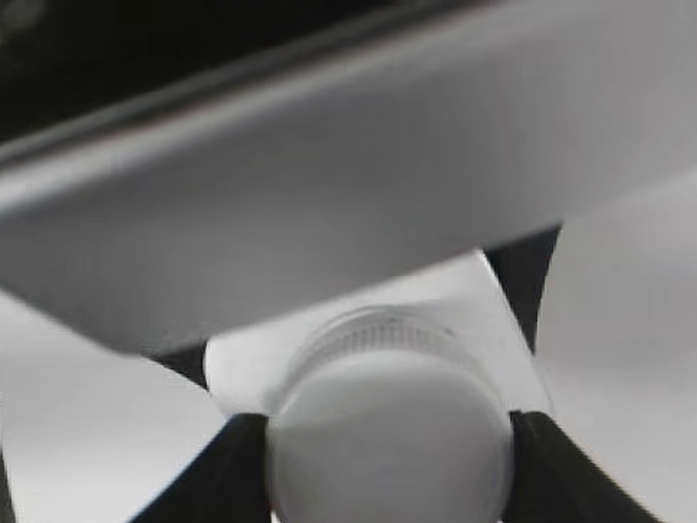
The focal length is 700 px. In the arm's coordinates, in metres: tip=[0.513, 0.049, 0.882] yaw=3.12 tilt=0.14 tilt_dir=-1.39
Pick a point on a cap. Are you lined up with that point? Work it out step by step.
Cap: pixel (387, 467)
Going straight down, the gripper lands at: (390, 466)
Error right in the image ≈ 0.000 m
Error up in the image ≈ 0.006 m
Image right, in the arm's axes = (cos(yaw), sin(yaw)) = (cos(3.12), sin(3.12)) = (-1.000, 0.022)
Image up, in the arm's axes = (-sin(yaw), cos(yaw)) = (-0.022, -1.000)
Move = error right · image right + error up · image up = 0.000 · (-1.000, 0.022) + 0.006 · (-0.022, -1.000) = (0.000, -0.006) m
Goal = tip + move = (0.513, 0.049) + (0.000, -0.006) = (0.513, 0.043) m
Length of the move = √(0.000² + (-0.006)²) = 0.006 m
Lined up (within 0.02 m)? 0.006 < 0.02, so yes
